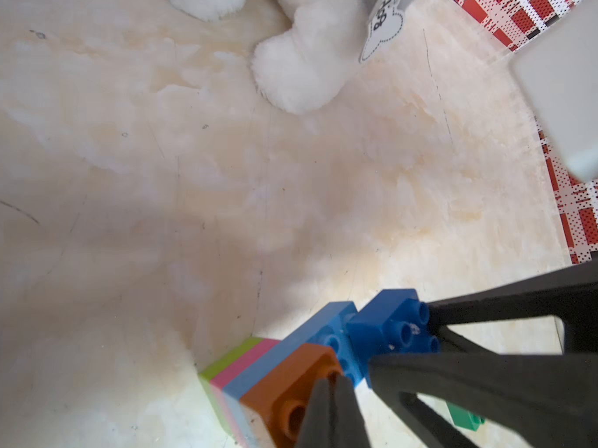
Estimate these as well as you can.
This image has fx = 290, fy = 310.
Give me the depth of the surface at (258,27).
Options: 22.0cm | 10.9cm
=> 22.0cm
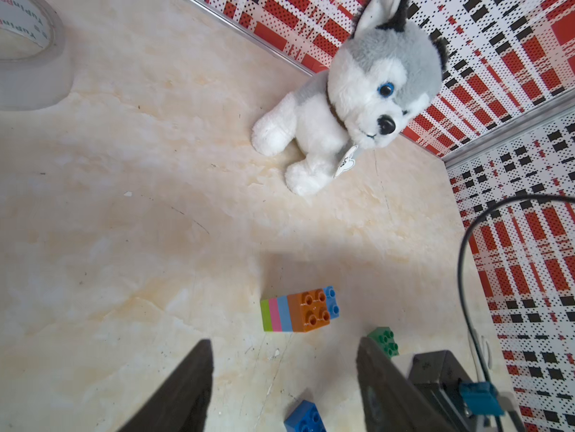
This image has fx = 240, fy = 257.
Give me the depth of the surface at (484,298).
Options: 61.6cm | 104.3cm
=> 61.6cm
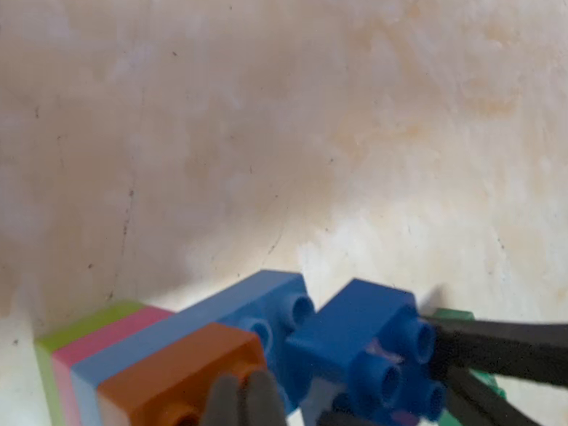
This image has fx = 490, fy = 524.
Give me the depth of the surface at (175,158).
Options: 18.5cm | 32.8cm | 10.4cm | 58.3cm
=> 18.5cm
